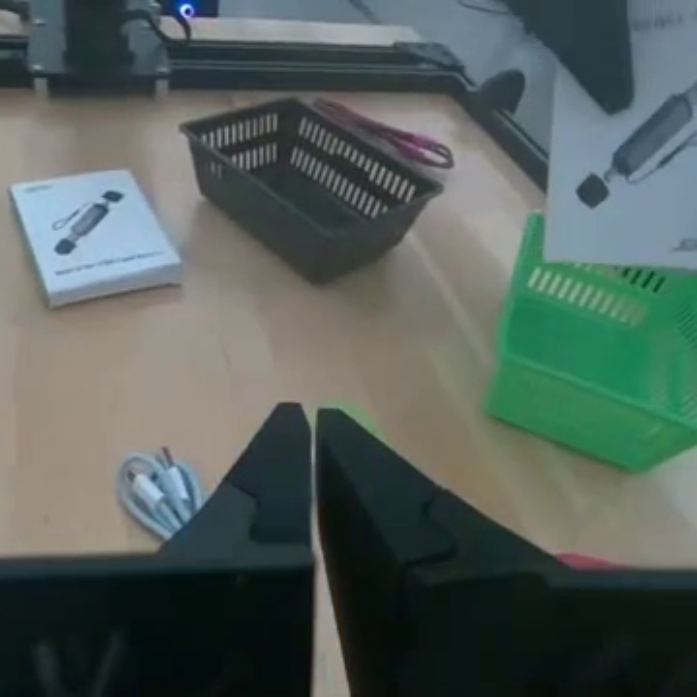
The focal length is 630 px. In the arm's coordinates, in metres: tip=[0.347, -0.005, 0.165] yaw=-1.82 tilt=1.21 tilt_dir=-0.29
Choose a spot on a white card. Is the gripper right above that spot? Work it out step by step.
White card: pixel (665, 132)
Where the gripper would land: below the image
Offset right in the image ≈ 0.167 m
Offset up in the image ≈ 0.200 m
Image right, in the arm's axes = (cos(yaw), sin(yaw)) = (cos(-1.82), sin(-1.82)) = (-0.247, -0.969)
Image up, in the arm's axes = (-sin(yaw), cos(yaw)) = (0.969, -0.247)
Move = offset right · image right + offset up · image up = 0.167 · (-0.247, -0.969) + 0.200 · (0.969, -0.247) = (0.153, -0.211) m
New position = tip + move = (0.347, -0.005) + (0.153, -0.211) = (0.500, -0.216) m
Distance to move = √(0.153² + (-0.211)²) = 0.261 m
Lined up (within 0.02 m)? 0.261 ≥ 0.02, so no
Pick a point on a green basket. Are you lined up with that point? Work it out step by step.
Green basket: pixel (606, 363)
Where the gripper would land: below the image
Offset right in the image ≈ 0.232 m
Offset up in the image ≈ 0.230 m
Image right, in the arm's axes = (cos(yaw), sin(yaw)) = (cos(-1.82), sin(-1.82)) = (-0.247, -0.969)
Image up, in the arm's axes = (-sin(yaw), cos(yaw)) = (0.969, -0.247)
Move = offset right · image right + offset up · image up = 0.232 · (-0.247, -0.969) + 0.230 · (0.969, -0.247) = (0.166, -0.282) m
New position = tip + move = (0.347, -0.005) + (0.166, -0.282) = (0.513, -0.287) m
Distance to move = √(0.166² + (-0.282)²) = 0.327 m
Lined up (within 0.02 m)? 0.327 ≥ 0.02, so no
